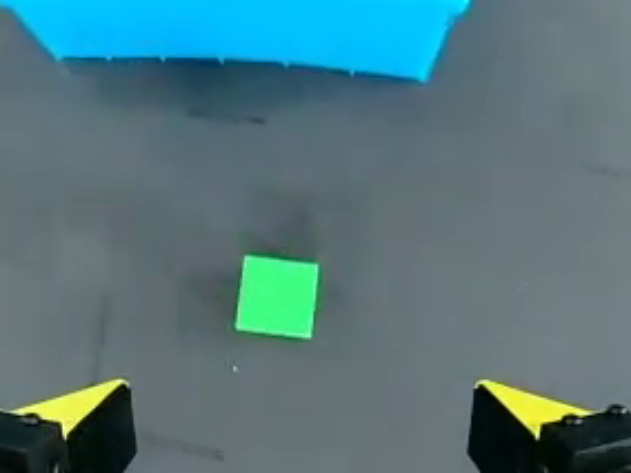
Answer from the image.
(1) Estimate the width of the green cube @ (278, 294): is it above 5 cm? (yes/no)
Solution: no
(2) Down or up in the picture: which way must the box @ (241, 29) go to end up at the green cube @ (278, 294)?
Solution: down
